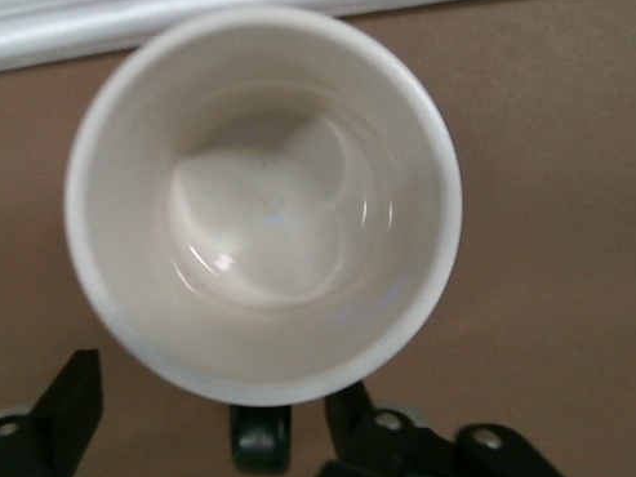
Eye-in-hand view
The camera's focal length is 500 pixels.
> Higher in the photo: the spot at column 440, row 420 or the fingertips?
The fingertips
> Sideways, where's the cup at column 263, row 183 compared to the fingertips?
19mm to the right
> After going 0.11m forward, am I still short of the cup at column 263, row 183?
No
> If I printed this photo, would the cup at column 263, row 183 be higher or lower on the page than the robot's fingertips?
Higher
